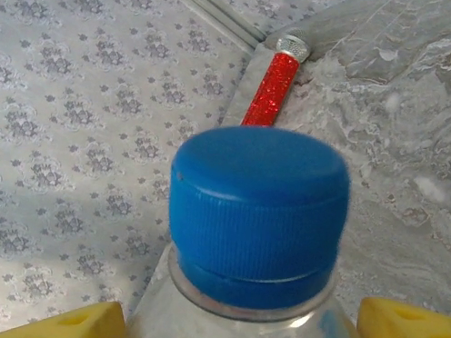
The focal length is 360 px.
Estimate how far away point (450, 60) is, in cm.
32.3
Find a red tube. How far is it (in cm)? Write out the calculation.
Position in the image: (270, 91)
Opposite edges: (263, 77), (288, 89)
Size in the image = √((288 − 263)² + (89 − 77)²) = 28 px
Real size ≈ 4.0 cm
Depth = focal length × real size ÷ size in the image = 360 × 4.0 ÷ 28 = 51.4 cm
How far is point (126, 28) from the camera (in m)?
0.615
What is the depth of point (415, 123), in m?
0.326
